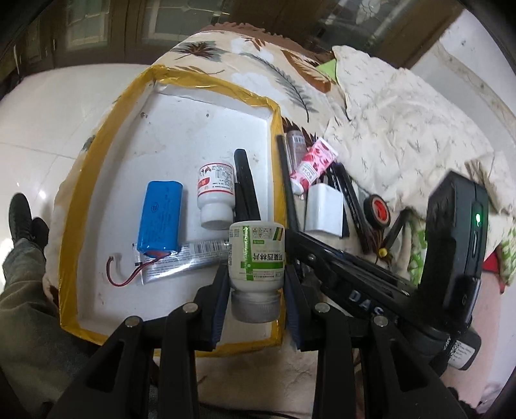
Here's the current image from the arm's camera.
<question>If the image were wrongly displayed as its mirror image, which way would one look from the blue battery pack to find the green-labelled white bottle at pixel x=256, y=255, right or left?
[A] right
[B] left</question>
<answer>B</answer>
<question>Suppose a radar at the camera lens pinged once. Would the echo off the green-labelled white bottle at pixel x=256, y=255 arrive after the echo off the blue battery pack?
[A] yes
[B] no</question>
<answer>B</answer>
<question>Poking the blue battery pack so it moves toward the image's vertical centre line: left or right side?
[A] left
[B] right</question>
<answer>A</answer>
